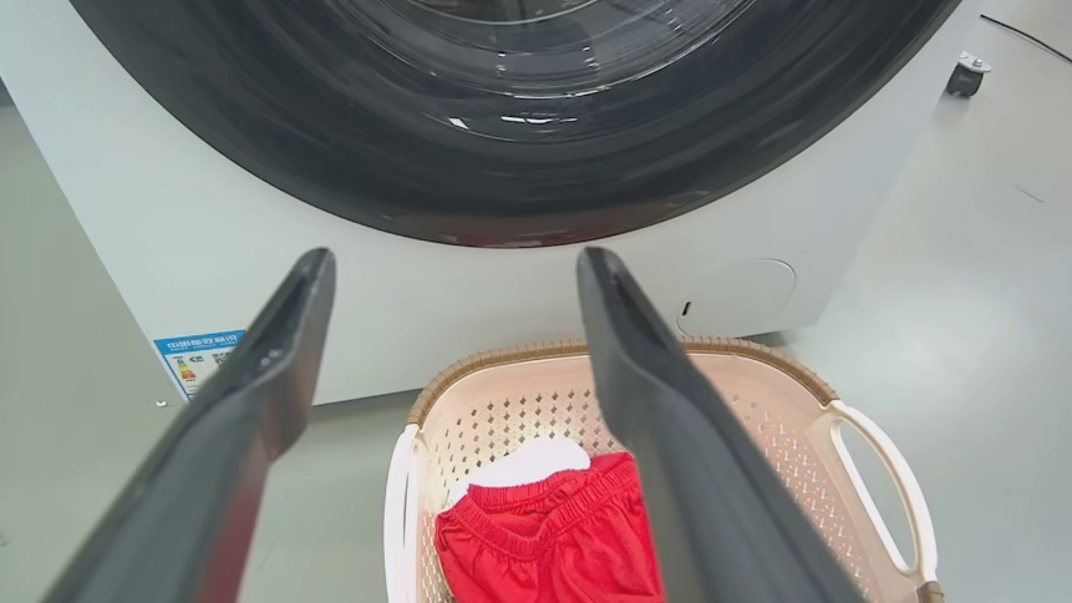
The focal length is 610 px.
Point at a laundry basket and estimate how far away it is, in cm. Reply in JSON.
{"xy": [507, 398], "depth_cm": 45.3}
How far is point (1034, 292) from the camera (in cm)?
74.0
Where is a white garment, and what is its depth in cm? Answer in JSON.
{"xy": [550, 454], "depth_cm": 47.9}
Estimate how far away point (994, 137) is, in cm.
98.2
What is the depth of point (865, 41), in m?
0.354
